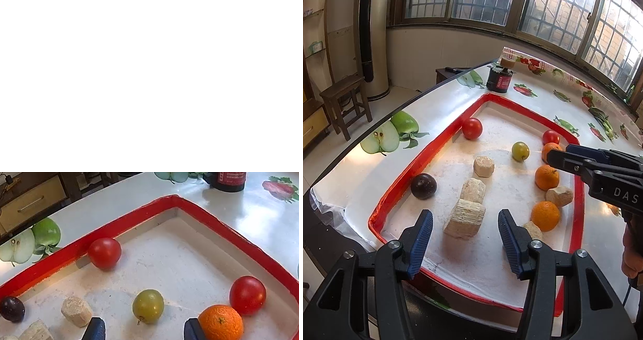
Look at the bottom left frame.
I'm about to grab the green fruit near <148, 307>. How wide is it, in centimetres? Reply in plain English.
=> The span of the green fruit near <148, 307> from edge to edge is 2.6 centimeters.
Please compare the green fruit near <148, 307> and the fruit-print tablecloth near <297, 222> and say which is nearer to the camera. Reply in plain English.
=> In the comparison between the green fruit near <148, 307> and the fruit-print tablecloth near <297, 222>, the closer to the camera is the green fruit.
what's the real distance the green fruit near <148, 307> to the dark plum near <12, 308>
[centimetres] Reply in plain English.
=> The vector from the green fruit near <148, 307> to the dark plum near <12, 308> has a length of 13.5 centimeters.
